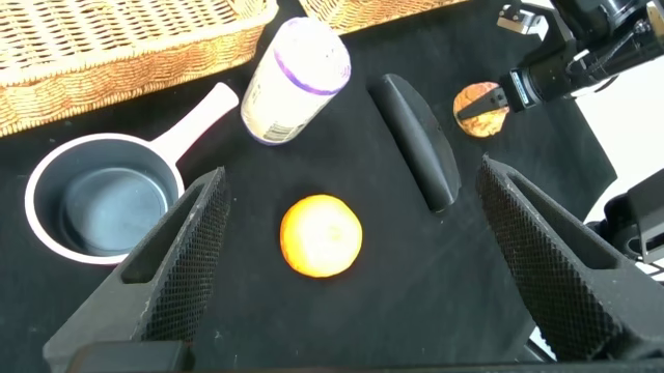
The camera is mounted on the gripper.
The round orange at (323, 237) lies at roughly 11.2 in from the camera.
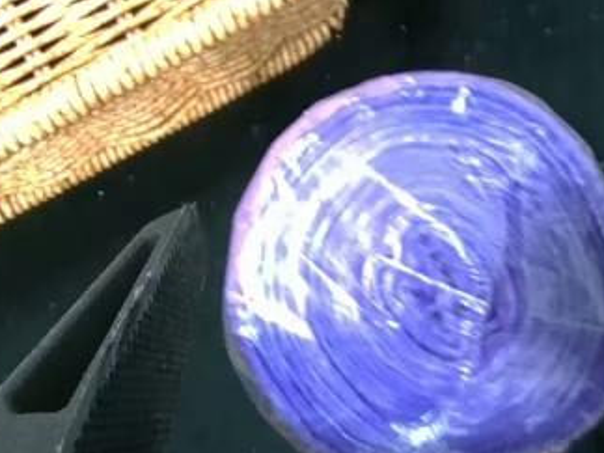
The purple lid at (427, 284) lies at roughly 3.3 in from the camera.
